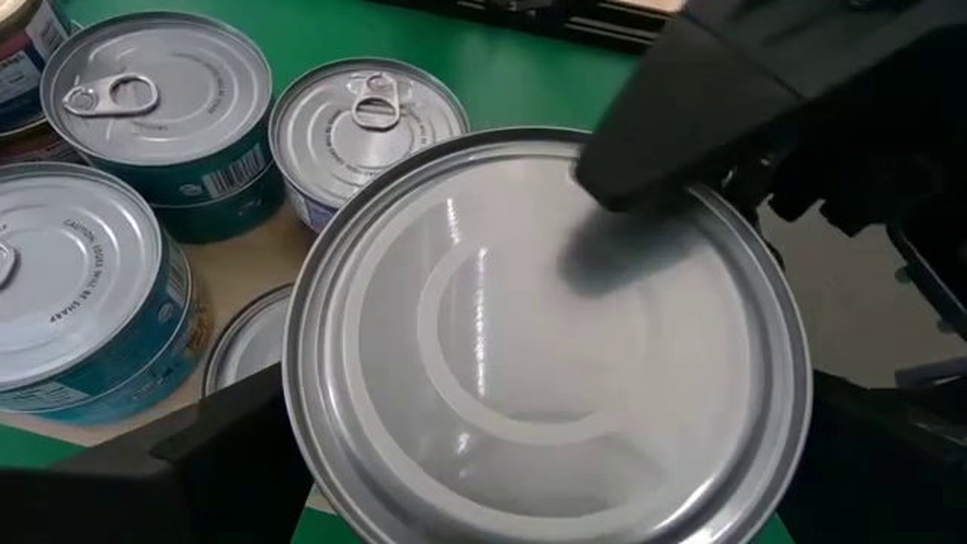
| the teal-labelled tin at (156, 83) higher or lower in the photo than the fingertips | higher |
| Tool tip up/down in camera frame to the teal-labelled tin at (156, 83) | up |
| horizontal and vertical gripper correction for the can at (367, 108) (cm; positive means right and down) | -6.5, -5.2 |
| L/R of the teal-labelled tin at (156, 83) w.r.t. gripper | left |
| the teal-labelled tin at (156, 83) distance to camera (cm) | 20.3 |
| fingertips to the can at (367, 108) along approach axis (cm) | 13.6 |
